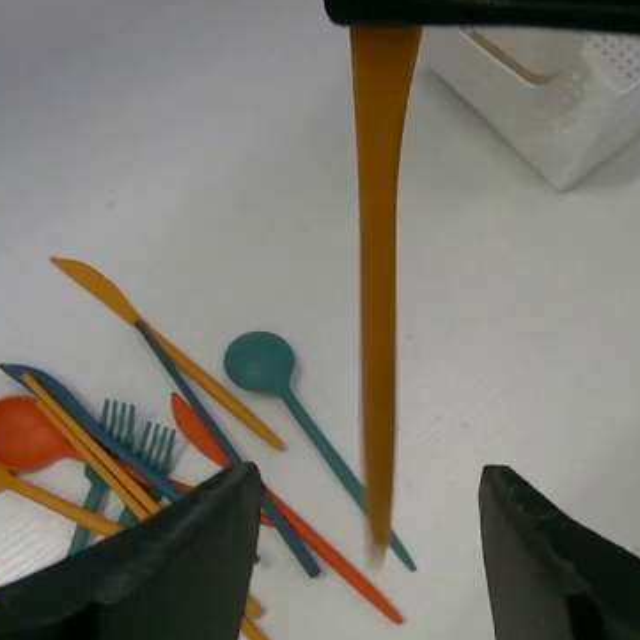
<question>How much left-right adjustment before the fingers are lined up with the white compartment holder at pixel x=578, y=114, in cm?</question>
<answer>12 centimeters to the right</answer>
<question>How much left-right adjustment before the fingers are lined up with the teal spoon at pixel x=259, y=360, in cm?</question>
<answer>8 centimeters to the left</answer>
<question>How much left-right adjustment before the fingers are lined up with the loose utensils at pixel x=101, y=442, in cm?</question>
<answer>16 centimeters to the left</answer>
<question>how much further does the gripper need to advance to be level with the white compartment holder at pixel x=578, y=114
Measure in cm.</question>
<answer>about 34 centimeters</answer>
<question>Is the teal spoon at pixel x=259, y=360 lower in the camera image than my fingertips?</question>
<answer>no</answer>
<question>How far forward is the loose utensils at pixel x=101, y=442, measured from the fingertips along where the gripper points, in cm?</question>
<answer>about 14 centimeters</answer>
